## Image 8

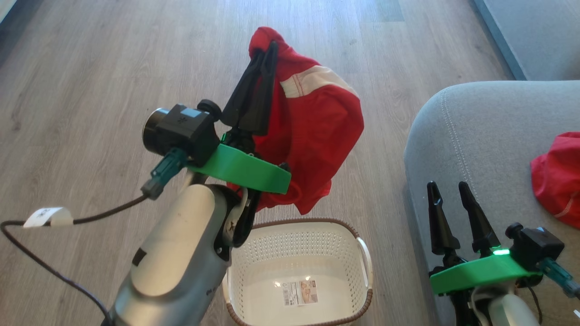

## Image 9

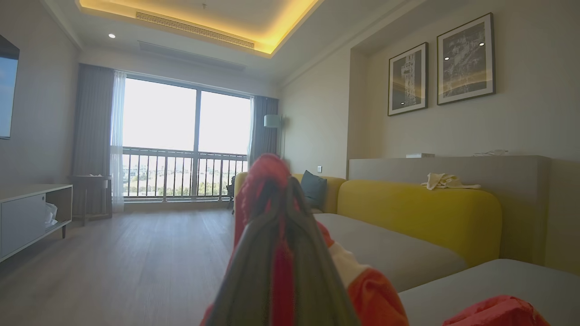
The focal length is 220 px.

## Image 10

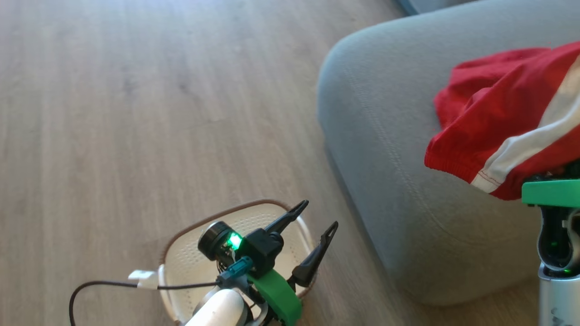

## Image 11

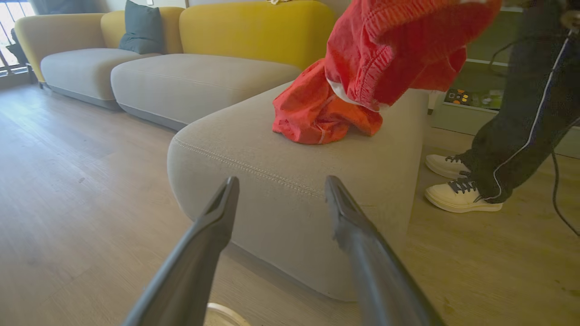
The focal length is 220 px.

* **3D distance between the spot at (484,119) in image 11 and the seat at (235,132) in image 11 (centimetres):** 153
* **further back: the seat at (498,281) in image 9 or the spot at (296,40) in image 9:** spot at (296,40) in image 9
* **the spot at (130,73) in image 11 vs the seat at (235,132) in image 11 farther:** spot at (130,73) in image 11
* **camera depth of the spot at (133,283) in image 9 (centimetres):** 128
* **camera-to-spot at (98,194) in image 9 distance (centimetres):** 246
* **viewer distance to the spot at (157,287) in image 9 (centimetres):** 126
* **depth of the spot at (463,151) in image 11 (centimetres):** 121
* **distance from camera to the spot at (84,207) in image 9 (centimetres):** 234
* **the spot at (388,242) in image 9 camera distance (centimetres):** 114
